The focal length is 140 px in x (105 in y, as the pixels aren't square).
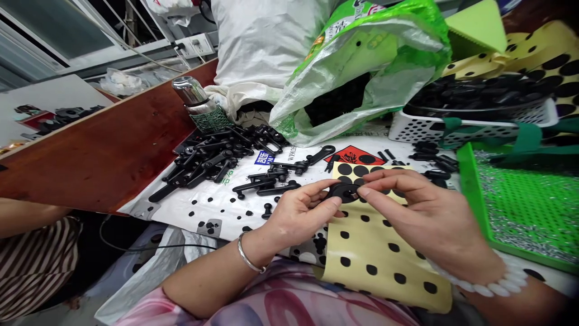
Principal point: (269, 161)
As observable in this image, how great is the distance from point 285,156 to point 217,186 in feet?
0.68

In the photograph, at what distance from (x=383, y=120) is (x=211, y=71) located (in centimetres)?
63.8

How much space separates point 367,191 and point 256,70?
20.00 inches

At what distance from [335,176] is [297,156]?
0.12 m

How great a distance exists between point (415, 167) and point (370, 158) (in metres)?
0.08

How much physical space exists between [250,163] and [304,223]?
0.27 m

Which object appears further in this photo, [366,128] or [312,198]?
[366,128]

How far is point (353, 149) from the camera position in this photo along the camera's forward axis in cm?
36.1

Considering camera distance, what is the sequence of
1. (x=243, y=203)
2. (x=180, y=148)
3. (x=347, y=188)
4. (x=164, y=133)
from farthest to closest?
(x=180, y=148) > (x=164, y=133) > (x=243, y=203) > (x=347, y=188)

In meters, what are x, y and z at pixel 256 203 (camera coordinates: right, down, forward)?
(-0.028, 0.118, 0.301)

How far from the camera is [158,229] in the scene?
2.078ft

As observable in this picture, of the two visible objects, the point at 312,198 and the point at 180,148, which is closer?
the point at 312,198

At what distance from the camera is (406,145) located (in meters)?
0.34

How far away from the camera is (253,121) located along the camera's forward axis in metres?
0.57

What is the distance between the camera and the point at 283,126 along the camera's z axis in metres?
0.35

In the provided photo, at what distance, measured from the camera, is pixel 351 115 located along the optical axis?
30.8cm

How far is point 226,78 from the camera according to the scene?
484 millimetres

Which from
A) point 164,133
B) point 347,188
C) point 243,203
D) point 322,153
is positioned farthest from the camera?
point 164,133

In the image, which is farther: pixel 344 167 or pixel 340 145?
pixel 340 145

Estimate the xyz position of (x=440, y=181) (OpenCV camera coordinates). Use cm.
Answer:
(31.7, 4.7, 25.9)

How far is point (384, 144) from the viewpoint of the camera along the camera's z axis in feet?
1.16

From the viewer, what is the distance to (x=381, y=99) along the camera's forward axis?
1.011ft

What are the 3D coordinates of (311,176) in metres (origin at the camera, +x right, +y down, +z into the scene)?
(0.099, 0.043, 0.327)
